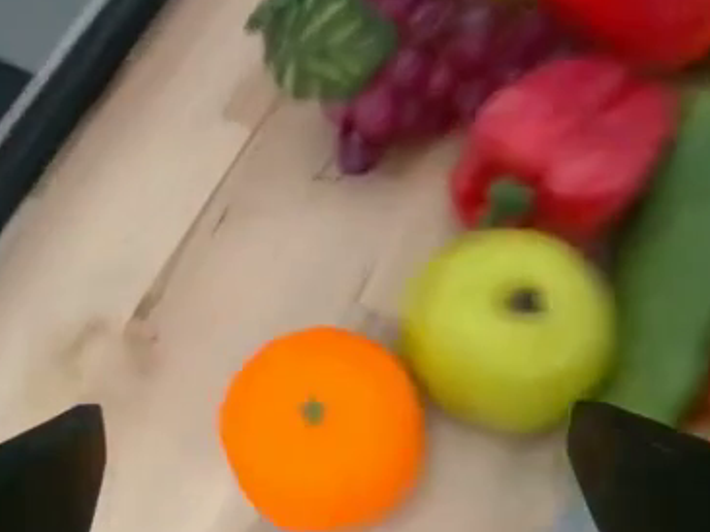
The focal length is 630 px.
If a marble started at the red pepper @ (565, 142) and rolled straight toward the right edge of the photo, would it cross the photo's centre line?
no
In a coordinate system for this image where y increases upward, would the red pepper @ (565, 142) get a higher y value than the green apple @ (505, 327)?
yes
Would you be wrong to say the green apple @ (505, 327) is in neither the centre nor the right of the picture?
yes
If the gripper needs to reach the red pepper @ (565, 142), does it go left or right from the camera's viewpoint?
right
